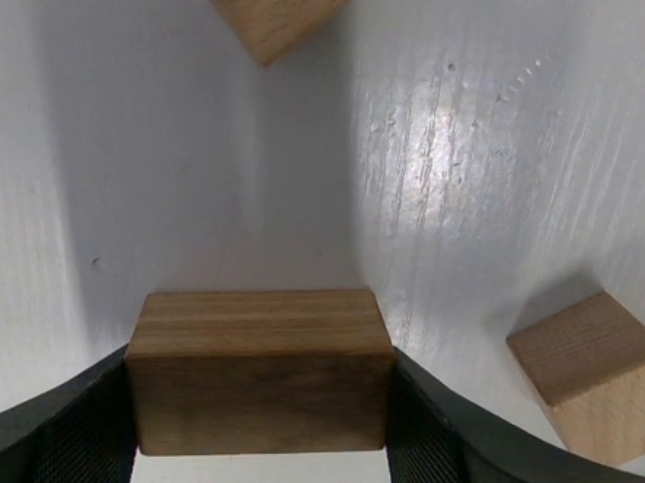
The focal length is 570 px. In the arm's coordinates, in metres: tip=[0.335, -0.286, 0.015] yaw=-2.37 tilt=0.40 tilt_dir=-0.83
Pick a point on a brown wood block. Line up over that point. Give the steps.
Brown wood block: pixel (604, 378)
Spot straight below the gripper: (262, 356)
Offset right in the image: about 0.081 m
Offset up in the image: about 0.005 m (measured parallel to the ground, though from here the point appears below the landing spot)
Image right, in the arm's axes = (cos(yaw), sin(yaw)) = (cos(-2.37), sin(-2.37)) = (-0.717, -0.697)
Image up, in the arm's axes = (-sin(yaw), cos(yaw)) = (0.697, -0.717)
Move = offset right * image right + offset up * image up = 0.081 * (-0.717, -0.697) + 0.005 * (0.697, -0.717) = (-0.055, -0.060) m
New position = tip + move = (0.335, -0.286) + (-0.055, -0.060) = (0.280, -0.346) m
Distance to move = sqrt((-0.055)^2 + (-0.060)^2) = 0.081 m
Already lined up (within 0.02 m)? 0.081 >= 0.02, so no
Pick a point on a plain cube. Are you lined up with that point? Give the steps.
Plain cube: pixel (239, 373)
Spot straight below the gripper: (262, 356)
Offset right in the image: about -0.004 m
Offset up in the image: about 0.009 m (measured parallel to the ground, though from here the point appears below the landing spot)
Image right, in the arm's axes = (cos(yaw), sin(yaw)) = (cos(-2.37), sin(-2.37)) = (-0.717, -0.697)
Image up, in the arm's axes = (-sin(yaw), cos(yaw)) = (0.697, -0.717)
Move = offset right * image right + offset up * image up = -0.004 * (-0.717, -0.697) + 0.009 * (0.697, -0.717) = (0.009, -0.004) m
New position = tip + move = (0.335, -0.286) + (0.009, -0.004) = (0.344, -0.290) m
Distance to move = sqrt(0.009^2 + (-0.004)^2) = 0.010 m
Lined up (within 0.02 m)? 0.010 < 0.02, so yes
